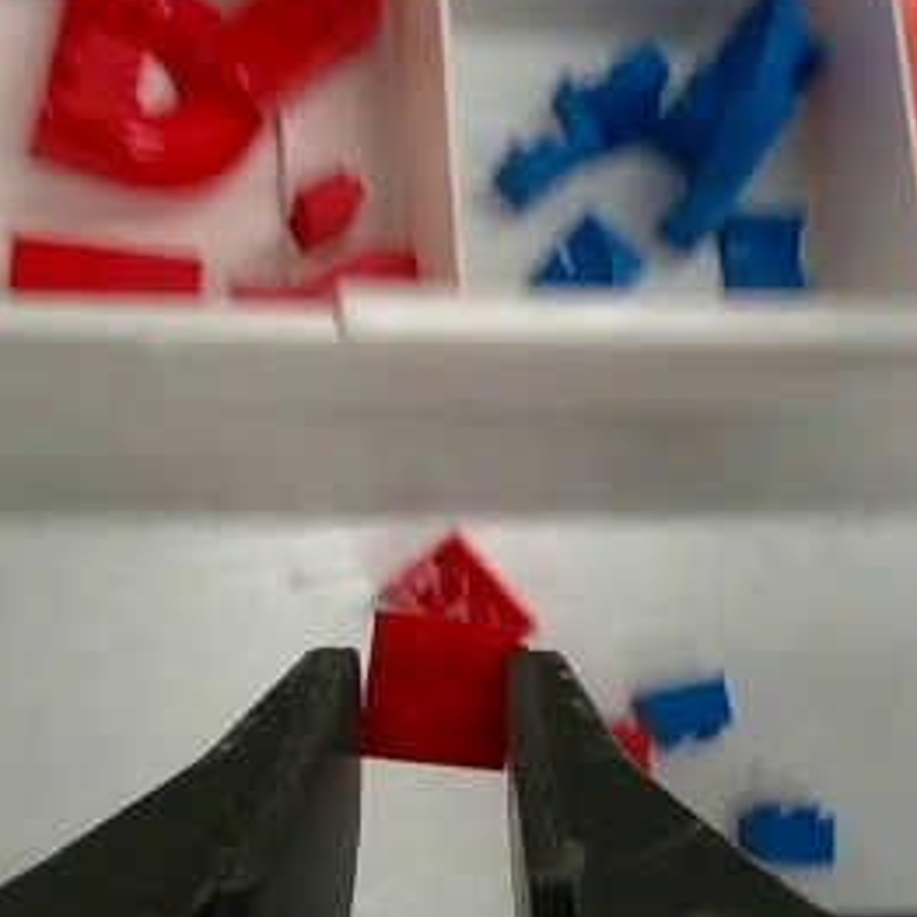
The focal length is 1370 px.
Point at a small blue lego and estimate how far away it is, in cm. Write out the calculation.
Location: (684, 712)
Edges: (642, 722), (728, 703)
Size in the image = sqrt((728 - 642)^2 + (722 - 703)^2) = 88 px
True size: about 1.7 cm
Distance from the camera = focal length * true size / size in the image = 1370 * 1.7 / 88 = 26.5 cm
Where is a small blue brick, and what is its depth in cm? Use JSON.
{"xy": [785, 834], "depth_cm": 25.2}
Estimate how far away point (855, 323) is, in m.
0.210
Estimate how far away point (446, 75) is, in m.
0.221
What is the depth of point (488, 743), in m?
0.142
